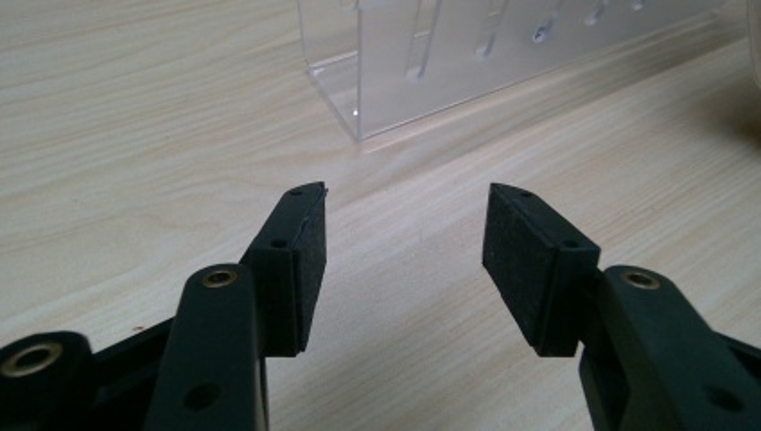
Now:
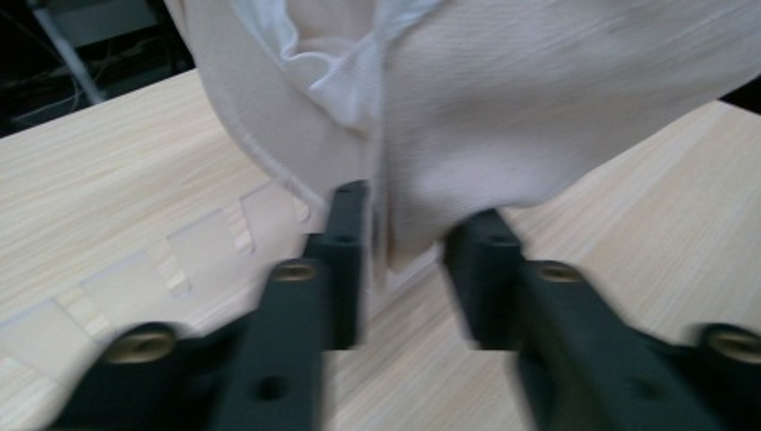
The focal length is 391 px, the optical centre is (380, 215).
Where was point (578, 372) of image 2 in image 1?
on the gripper
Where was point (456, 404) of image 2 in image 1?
[648, 137]
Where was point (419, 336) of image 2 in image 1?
[608, 89]
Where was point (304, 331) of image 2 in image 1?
on the gripper
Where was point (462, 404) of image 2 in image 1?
[653, 138]
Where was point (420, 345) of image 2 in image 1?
[611, 95]
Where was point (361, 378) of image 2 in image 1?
[557, 106]
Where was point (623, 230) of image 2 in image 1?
out of view
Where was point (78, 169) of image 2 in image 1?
out of view
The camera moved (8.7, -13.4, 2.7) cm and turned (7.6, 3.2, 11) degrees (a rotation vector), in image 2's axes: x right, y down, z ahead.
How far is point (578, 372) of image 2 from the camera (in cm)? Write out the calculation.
Same point in image 1: it moves with the camera, so can't triangulate
Estimated depth ~ 5.3 cm
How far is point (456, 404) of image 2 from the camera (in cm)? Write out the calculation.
Same point in image 1: (648, 137)
Lens distortion: small
Corrected for the turn = (648, 137) rotated by (-7.6, -3.2, -11) degrees = (598, 147)
Shift in y = 147 - 404 = -257 px
Pixels from centre = 147 - 215 = -68 px
Depth = (focal length * move down - pixels from centre * move ahead) / shift = (391 * (-13.4) - (-68) * 2.7) / (-257) = (-5239.4 - (-183.6)) / (-257) = -5055.8 / (-257) = 19.7 cm
